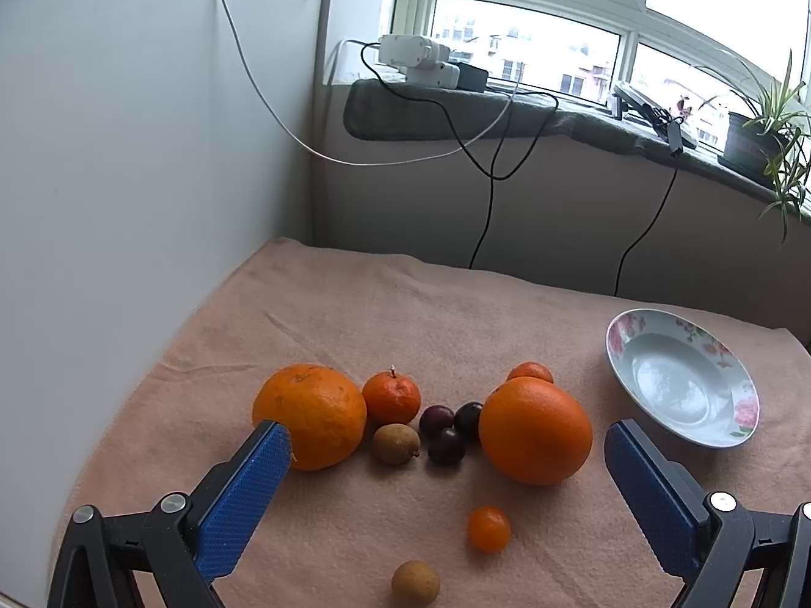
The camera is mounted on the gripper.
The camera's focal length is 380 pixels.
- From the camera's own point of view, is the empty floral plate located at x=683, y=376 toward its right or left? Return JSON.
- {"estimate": "right"}
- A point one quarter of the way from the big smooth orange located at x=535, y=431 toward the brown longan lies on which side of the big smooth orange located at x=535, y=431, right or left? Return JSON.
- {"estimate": "left"}
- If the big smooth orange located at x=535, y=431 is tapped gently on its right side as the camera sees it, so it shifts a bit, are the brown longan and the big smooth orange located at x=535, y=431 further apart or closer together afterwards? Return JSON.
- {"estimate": "closer together"}
